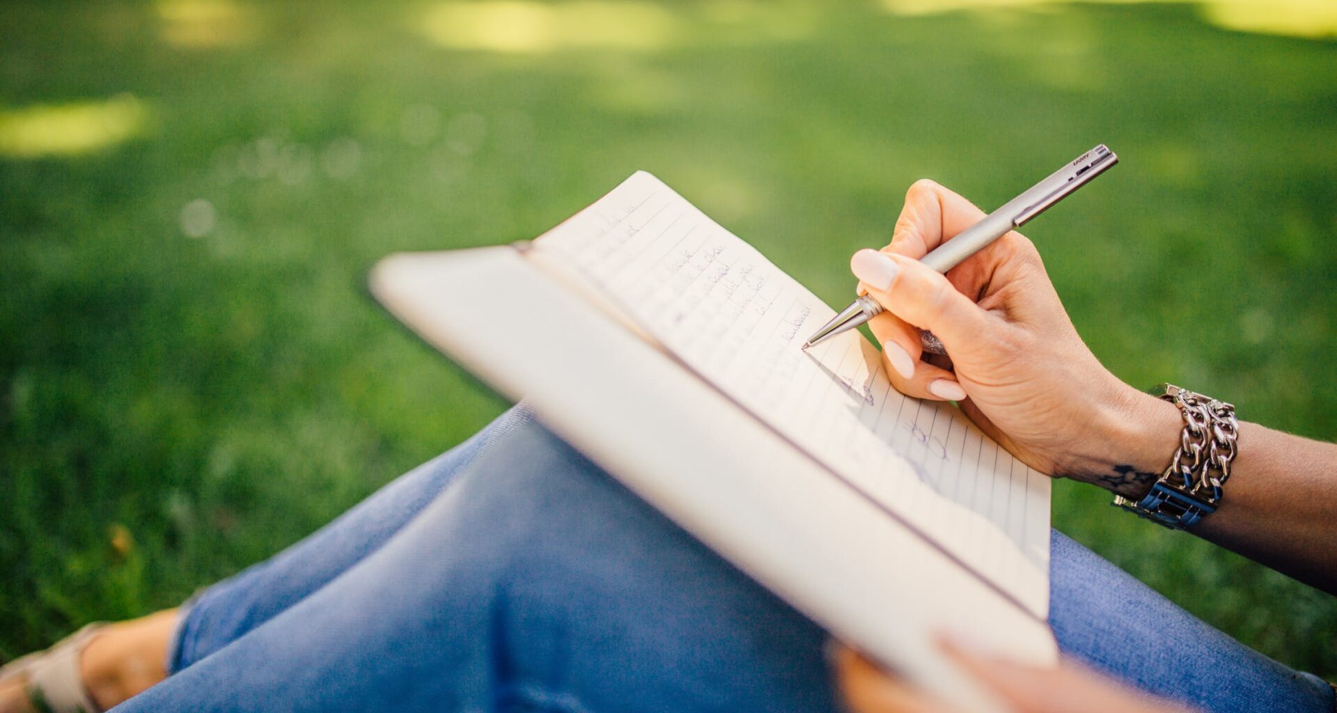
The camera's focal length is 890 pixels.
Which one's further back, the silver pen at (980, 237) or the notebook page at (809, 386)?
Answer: The silver pen
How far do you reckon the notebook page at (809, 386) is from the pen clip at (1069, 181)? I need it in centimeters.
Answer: 13.8 centimeters
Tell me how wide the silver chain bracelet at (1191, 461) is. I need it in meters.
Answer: 0.022 meters
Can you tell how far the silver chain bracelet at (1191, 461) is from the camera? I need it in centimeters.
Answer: 32.6 centimeters
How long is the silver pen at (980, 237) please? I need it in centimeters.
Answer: 13.8 centimeters
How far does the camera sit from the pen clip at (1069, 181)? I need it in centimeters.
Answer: 33.9 centimeters
